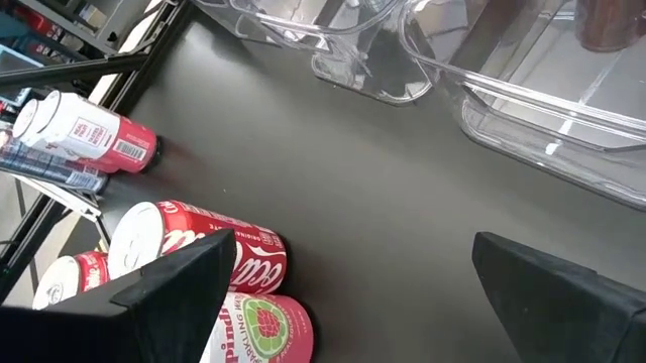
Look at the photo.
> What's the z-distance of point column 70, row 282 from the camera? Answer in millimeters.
228 mm
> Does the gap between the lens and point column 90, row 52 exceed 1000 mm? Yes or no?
yes
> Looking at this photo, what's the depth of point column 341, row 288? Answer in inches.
10.1 in
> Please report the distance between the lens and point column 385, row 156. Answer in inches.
10.7 in
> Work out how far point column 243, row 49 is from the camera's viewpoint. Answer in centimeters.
43.3 cm
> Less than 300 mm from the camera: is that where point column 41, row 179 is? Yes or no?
no
